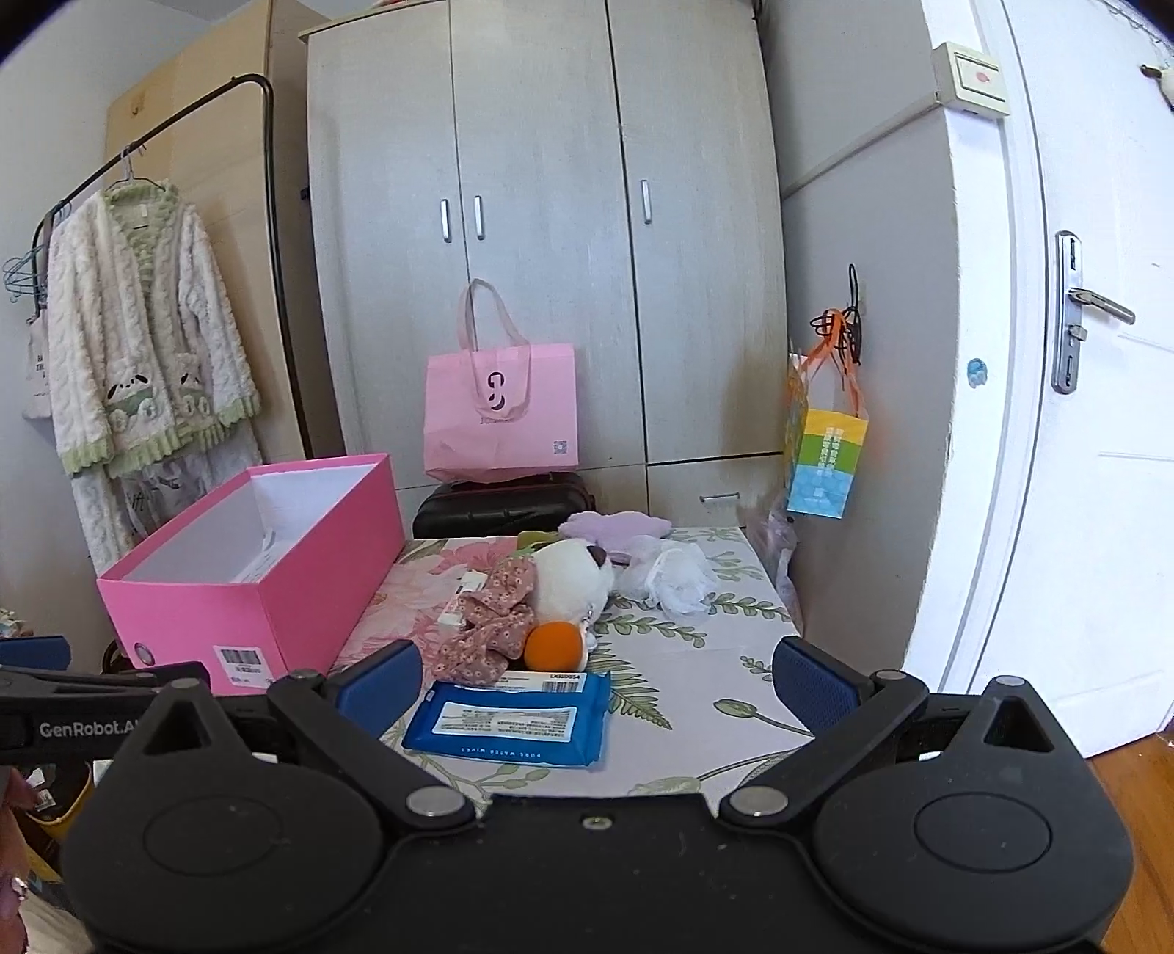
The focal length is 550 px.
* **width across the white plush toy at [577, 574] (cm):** 5.9
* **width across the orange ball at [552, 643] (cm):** 4.0
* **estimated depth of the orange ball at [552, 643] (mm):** 368
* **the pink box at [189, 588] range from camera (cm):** 31.1
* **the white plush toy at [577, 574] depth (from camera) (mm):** 406
